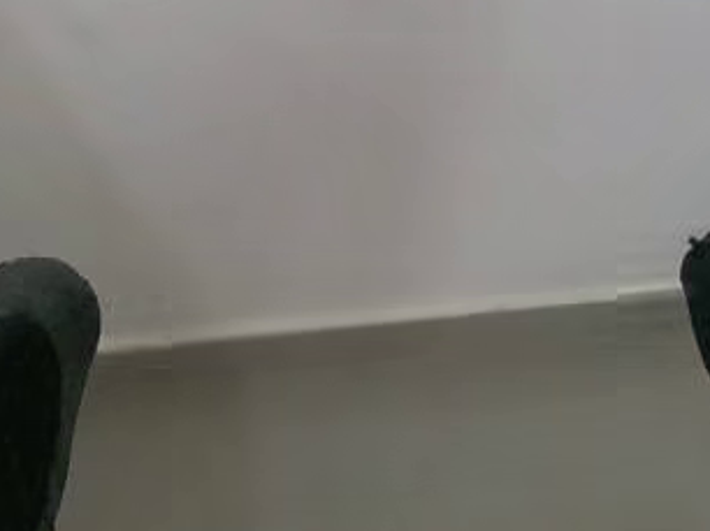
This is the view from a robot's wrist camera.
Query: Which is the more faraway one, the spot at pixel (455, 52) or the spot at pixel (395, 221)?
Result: The spot at pixel (395, 221)
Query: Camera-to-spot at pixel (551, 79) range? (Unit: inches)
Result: About 33.0 in
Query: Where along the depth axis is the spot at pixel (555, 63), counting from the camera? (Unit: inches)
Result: About 32.5 in
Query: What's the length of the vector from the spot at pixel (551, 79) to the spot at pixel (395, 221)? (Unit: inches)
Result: About 7.9 in
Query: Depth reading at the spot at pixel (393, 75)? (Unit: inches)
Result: About 31.3 in
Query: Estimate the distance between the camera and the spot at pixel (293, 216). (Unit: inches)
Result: About 34.8 in
